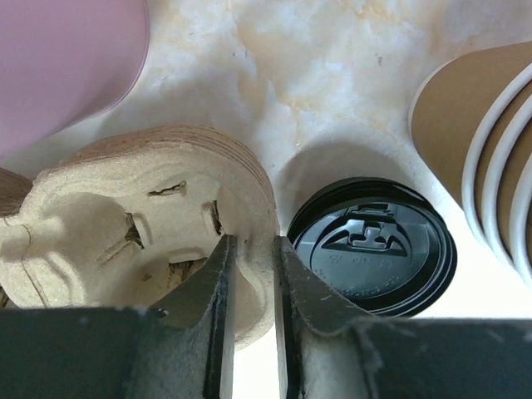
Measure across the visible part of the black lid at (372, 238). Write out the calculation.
Real size ≈ 9.3 cm
Opposite edges: (314, 195), (443, 291)
Apparent size = √((443 − 314)² + (291 − 195)²) = 161 px
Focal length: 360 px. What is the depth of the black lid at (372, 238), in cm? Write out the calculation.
Depth = focal length × real size ÷ apparent size = 360 × 9.3 ÷ 161 = 20.8 cm
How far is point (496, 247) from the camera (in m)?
0.112
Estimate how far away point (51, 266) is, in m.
0.146
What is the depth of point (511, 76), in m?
0.112
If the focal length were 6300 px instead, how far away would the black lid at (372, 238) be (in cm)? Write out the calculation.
Depth = focal length × real size ÷ apparent size = 6300 × 9.3 ÷ 161 = 363.9 cm
